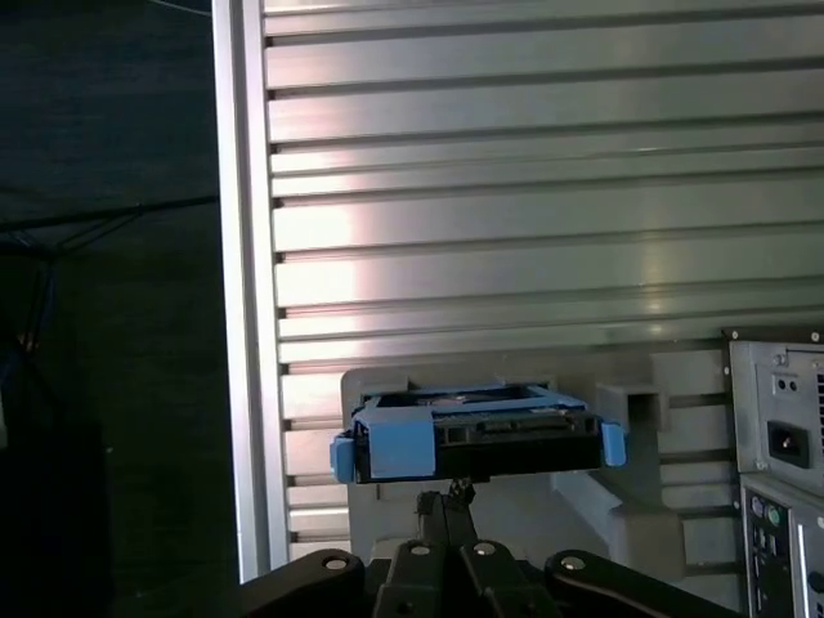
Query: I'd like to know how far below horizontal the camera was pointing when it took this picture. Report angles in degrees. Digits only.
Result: 88
